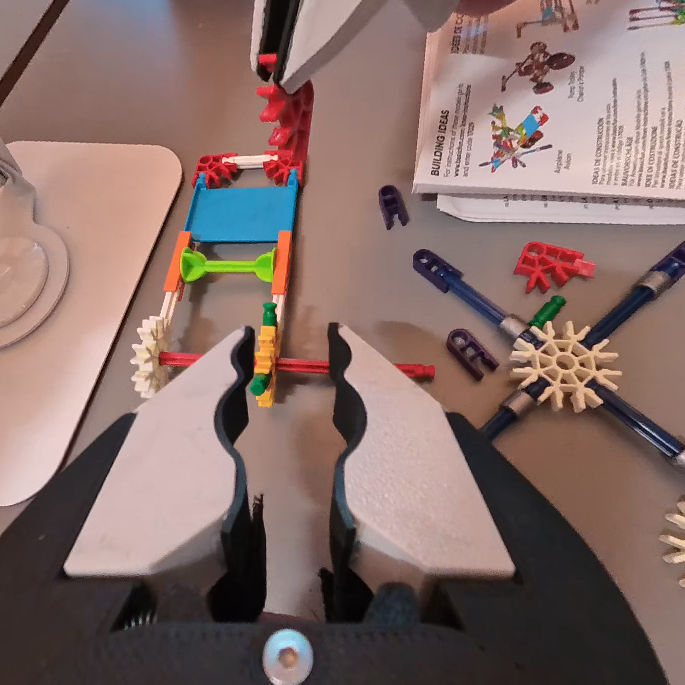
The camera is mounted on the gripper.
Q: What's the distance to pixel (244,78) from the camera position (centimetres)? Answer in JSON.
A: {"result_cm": 28.2}
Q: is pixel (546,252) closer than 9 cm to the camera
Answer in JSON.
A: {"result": false}
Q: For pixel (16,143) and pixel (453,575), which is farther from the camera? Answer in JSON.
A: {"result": "pixel (16,143)"}
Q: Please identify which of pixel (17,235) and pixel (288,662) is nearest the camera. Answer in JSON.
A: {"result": "pixel (288,662)"}
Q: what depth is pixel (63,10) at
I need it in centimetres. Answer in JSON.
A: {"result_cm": 34.6}
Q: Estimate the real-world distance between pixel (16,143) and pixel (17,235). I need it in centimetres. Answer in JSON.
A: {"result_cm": 9.3}
